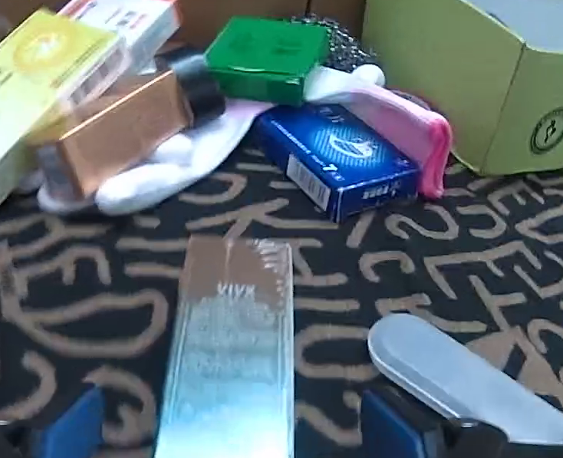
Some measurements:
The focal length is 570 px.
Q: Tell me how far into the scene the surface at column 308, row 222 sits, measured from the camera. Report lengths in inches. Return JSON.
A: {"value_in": 11.8}
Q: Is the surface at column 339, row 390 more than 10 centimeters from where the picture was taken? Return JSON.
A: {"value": true}
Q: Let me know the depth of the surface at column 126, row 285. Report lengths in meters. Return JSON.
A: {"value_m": 0.248}
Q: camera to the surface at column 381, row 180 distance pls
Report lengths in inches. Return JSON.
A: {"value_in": 12.0}
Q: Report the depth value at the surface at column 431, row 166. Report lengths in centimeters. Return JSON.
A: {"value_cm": 31.8}
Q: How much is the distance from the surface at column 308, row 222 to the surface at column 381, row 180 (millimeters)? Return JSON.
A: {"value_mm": 46}
